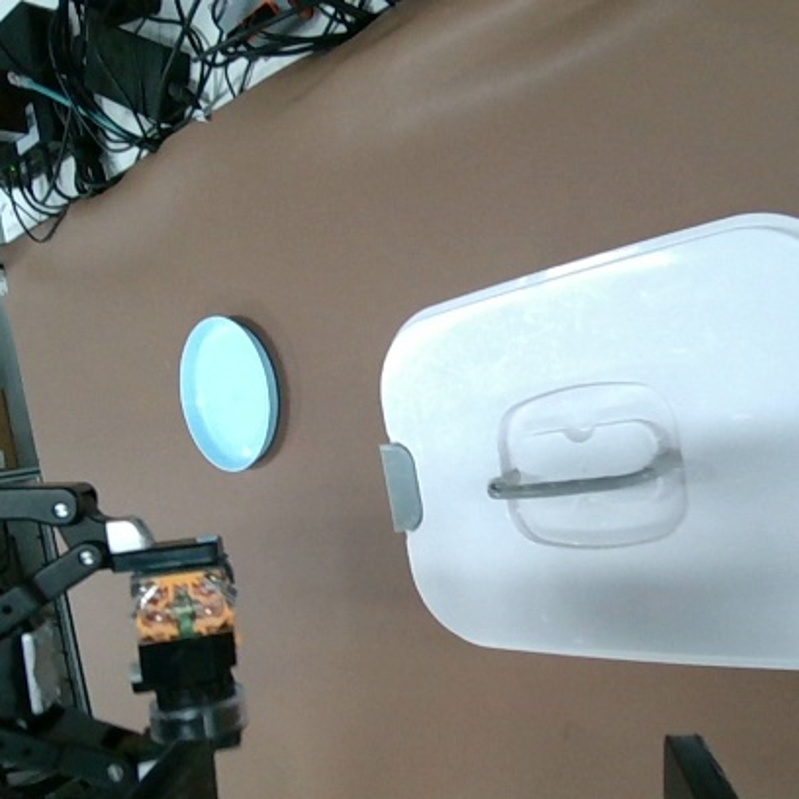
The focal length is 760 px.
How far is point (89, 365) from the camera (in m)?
1.153
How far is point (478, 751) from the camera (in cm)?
77.0
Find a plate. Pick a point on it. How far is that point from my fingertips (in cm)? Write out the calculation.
Where the fingertips would meet: pixel (440, 749), depth ≈ 16.4 cm
Plate: pixel (232, 396), depth ≈ 91.1 cm
Ahead = object depth - fingertip depth = 91.1 - 16.4 = 74.7 cm
Right of the fingertips ≈ -30.0 cm
Down from the fingertips ≈ -15.2 cm
Straight-line distance = √(ahead² + right² + down²) = √(74.7² + (-30.0)² + (-15.2)²) = 81.9 cm
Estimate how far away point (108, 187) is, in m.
1.032
